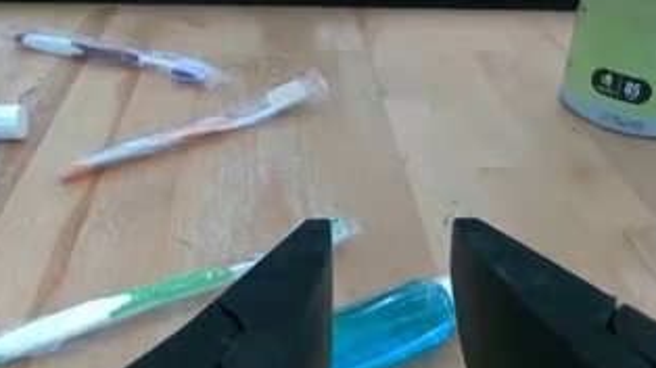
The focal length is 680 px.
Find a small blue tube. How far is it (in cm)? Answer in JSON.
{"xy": [393, 325], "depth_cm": 29.1}
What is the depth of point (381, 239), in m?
0.367
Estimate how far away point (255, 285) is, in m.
0.080
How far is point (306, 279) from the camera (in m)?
0.082
